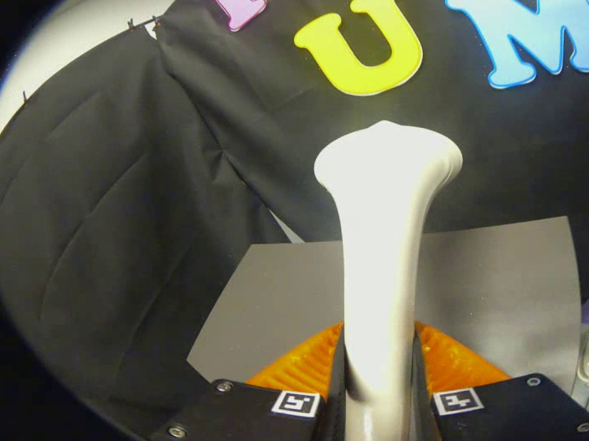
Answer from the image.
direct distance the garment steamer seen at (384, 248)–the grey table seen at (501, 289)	16.2 cm.
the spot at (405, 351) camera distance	10.0 cm.
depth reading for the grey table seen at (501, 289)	18.1 cm.
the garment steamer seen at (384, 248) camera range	11.4 cm.
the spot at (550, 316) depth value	13.0 cm.
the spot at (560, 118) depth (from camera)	33.8 cm.
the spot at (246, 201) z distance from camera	99.0 cm.
